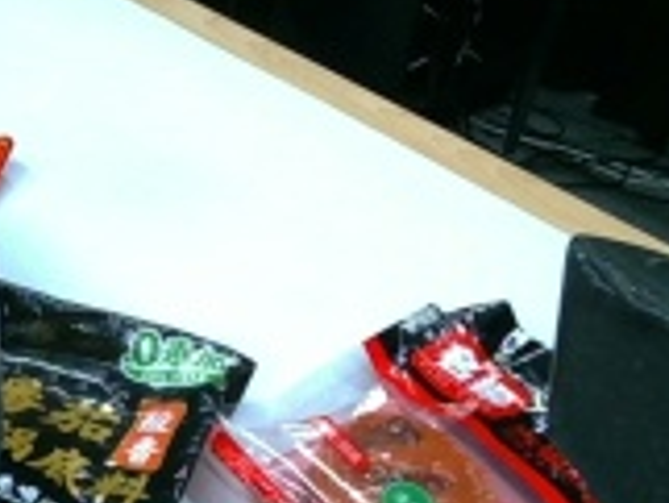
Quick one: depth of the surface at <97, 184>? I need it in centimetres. It's 44 centimetres away.
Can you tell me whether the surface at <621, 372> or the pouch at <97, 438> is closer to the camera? the surface at <621, 372>
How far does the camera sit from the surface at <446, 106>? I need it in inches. Around 80 inches.
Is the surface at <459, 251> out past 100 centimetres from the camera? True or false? False
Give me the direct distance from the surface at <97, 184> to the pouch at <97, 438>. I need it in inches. Just about 7 inches.
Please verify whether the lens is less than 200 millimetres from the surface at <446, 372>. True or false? False
